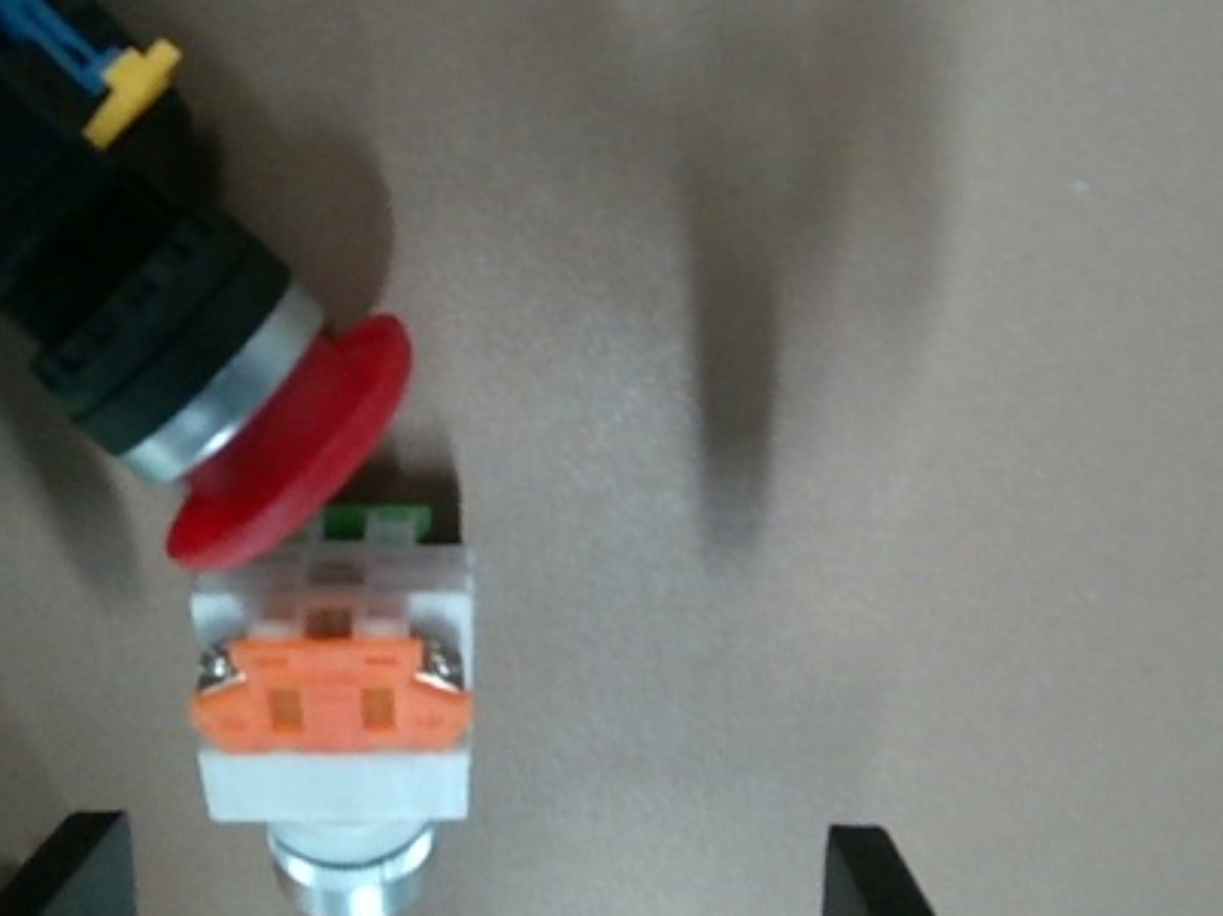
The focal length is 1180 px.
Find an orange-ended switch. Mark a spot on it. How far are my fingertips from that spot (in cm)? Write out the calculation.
Where the fingertips would meet: pixel (479, 903), depth ≈ 16.4 cm
Orange-ended switch: pixel (311, 696), depth ≈ 15.0 cm
Ahead = object depth − fingertip depth = 15.0 − 16.4 = -1.4 cm
Right of the fingertips ≈ -2.1 cm
Down from the fingertips ≈ -3.2 cm
Distance = √(ahead² + right² + down²) = √((-1.4)² + (-2.1)² + (-3.2)²) = 4.1 cm
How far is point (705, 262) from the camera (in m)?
0.150
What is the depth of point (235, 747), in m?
0.155
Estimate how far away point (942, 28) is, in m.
0.135
